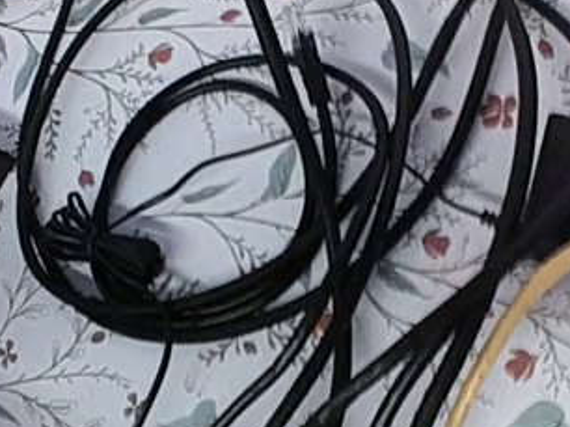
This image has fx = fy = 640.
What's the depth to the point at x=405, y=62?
roughly 25.1 cm
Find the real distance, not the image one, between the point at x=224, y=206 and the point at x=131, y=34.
roughly 12.6 cm
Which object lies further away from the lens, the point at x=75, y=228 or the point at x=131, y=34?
the point at x=131, y=34
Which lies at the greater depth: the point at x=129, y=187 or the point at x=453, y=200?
the point at x=129, y=187
